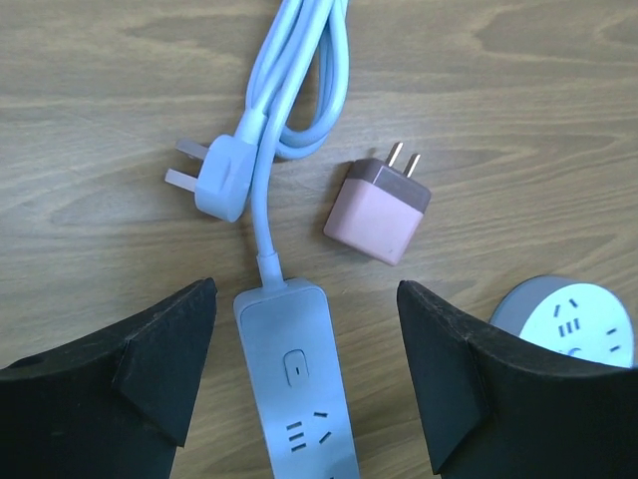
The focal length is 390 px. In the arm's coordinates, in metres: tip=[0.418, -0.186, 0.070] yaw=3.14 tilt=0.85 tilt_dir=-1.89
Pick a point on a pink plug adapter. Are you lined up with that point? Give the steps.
Pink plug adapter: pixel (380, 207)
Where the gripper would land, going straight down: (280, 271)
Gap right in the picture ≈ 0.049 m
Gap up in the picture ≈ 0.030 m
Picture right, in the arm's axes = (cos(yaw), sin(yaw)) = (cos(3.14), sin(3.14)) = (-1.000, 0.002)
Picture up, in the arm's axes = (-sin(yaw), cos(yaw)) = (-0.002, -1.000)
Move = gap right × picture right + gap up × picture up = 0.049 × (-1.000, 0.002) + 0.030 × (-0.002, -1.000) = (-0.049, -0.030) m
New position = tip + move = (0.418, -0.186) + (-0.049, -0.030) = (0.369, -0.216) m
Length of the move = √((-0.049)² + (-0.030)²) = 0.057 m
Lined up (within 0.02 m)? 0.057 ≥ 0.02, so no
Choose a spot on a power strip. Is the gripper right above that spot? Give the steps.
Power strip: pixel (284, 324)
Where the gripper would land, going straight down: (280, 271)
Gap right in the picture ≈ 0.000 m
Gap up in the picture ≈ -0.024 m
Picture right, in the arm's axes = (cos(yaw), sin(yaw)) = (cos(3.14), sin(3.14)) = (-1.000, 0.002)
Picture up, in the arm's axes = (-sin(yaw), cos(yaw)) = (-0.002, -1.000)
Move = gap right × picture right + gap up × picture up = 0.000 × (-1.000, 0.002) + (-0.024) × (-0.002, -1.000) = (0.000, 0.024) m
New position = tip + move = (0.418, -0.186) + (0.000, 0.024) = (0.418, -0.162) m
Length of the move = √(0.000² + 0.024²) = 0.024 m
Lined up (within 0.02 m)? 0.024 ≥ 0.02, so no
